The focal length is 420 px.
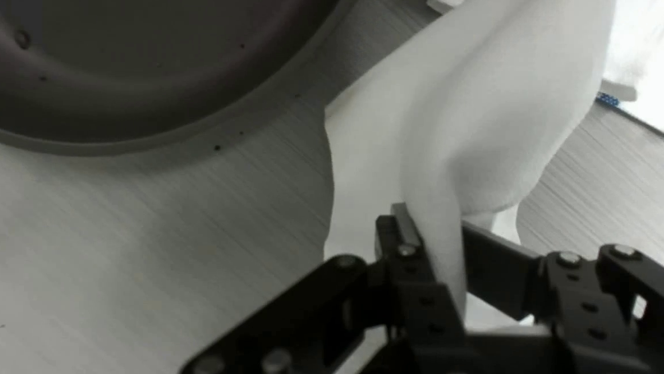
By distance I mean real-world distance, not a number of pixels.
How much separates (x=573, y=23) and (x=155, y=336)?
11.29 inches

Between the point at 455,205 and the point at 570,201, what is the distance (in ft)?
0.444

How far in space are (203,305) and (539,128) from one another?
22.5 cm

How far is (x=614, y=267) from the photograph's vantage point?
116mm

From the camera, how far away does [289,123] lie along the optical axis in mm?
255

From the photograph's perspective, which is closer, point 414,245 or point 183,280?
point 414,245

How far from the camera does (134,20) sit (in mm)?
254

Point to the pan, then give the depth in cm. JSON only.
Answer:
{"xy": [145, 65], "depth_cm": 25.8}

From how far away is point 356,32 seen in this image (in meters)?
0.244

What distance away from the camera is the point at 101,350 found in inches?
11.31

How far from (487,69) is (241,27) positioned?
0.160m

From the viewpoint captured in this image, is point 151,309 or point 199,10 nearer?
point 199,10

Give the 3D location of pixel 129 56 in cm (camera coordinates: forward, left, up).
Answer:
(25.7, 12.2, 7.8)

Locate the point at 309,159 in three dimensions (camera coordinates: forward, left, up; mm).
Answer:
(255, 13, 17)

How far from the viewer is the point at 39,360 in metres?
0.294

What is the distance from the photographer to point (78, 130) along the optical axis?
23.4cm

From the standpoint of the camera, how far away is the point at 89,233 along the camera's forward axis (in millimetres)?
279
